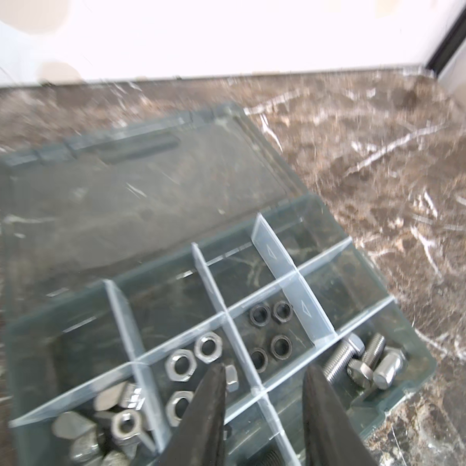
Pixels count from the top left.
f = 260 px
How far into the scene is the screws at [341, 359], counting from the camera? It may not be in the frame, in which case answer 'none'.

0.250 metres

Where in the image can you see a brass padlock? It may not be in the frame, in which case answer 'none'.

none

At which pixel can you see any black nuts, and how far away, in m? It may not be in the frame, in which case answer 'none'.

[282, 312], 0.277 metres

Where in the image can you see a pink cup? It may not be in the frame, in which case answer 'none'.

none

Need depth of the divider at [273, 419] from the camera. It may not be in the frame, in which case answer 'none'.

0.186 metres

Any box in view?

yes

